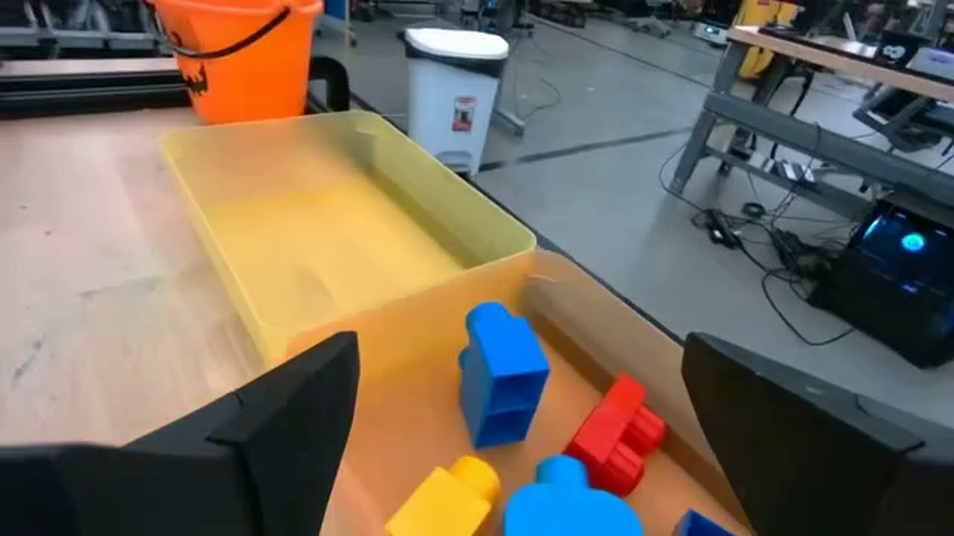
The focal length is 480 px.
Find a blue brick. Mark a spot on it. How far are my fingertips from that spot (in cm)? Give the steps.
Where the fingertips would meet: at (526, 352), depth ≈ 10.9 cm
Blue brick: at (500, 371), depth ≈ 23.9 cm
Forward = object depth - fingertip depth = 23.9 - 10.9 = 13.0 cm
Right of the fingertips ≈ 0.0 cm
Down from the fingertips ≈ 3.2 cm
Straight-line distance = √(forward² + right² + down²) = √(13.0² + 0.0² + 3.2²) = 13.4 cm
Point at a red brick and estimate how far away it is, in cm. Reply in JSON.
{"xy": [619, 432], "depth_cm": 26.0}
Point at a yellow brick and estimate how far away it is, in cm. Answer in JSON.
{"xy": [446, 499], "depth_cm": 21.6}
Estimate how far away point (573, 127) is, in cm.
317.8
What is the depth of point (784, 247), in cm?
221.2
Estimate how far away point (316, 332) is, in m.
0.239
